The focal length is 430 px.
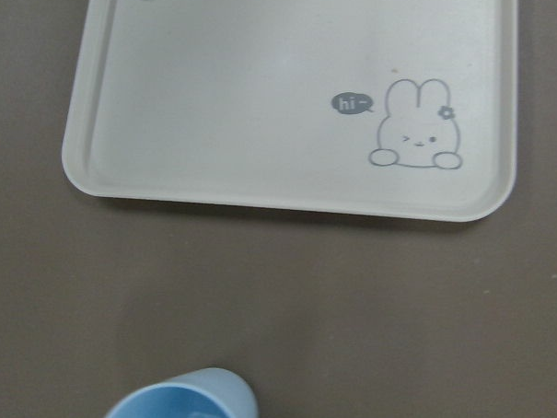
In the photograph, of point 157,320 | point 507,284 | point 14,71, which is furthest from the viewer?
point 14,71

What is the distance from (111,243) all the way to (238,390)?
13.6 centimetres

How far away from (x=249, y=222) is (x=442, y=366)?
0.15m

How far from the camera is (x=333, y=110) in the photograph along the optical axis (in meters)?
0.30

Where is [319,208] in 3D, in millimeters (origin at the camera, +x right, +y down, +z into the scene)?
(27, 0, 279)

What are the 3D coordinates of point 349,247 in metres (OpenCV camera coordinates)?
(0.047, 0.025, 0.280)

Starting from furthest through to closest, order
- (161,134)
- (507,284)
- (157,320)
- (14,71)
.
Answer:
(14,71), (161,134), (157,320), (507,284)

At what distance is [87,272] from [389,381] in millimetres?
214

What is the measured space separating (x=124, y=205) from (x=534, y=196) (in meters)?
0.28

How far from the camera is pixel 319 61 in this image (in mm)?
304

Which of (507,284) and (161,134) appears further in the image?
(161,134)

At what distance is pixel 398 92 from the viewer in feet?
0.96

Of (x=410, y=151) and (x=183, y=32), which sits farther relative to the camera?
(x=183, y=32)

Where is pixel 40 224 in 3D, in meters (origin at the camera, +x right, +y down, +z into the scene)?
(-0.173, 0.011, 0.308)

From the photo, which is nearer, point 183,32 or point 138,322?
point 138,322

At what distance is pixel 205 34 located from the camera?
317 millimetres

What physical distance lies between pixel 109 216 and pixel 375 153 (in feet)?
0.63

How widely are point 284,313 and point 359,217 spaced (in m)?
0.08

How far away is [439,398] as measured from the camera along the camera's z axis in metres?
0.26

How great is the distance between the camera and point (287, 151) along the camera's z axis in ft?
0.97

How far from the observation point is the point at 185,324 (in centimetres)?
28.4

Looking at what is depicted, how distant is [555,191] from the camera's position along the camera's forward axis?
0.891ft

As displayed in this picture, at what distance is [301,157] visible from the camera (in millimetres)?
293
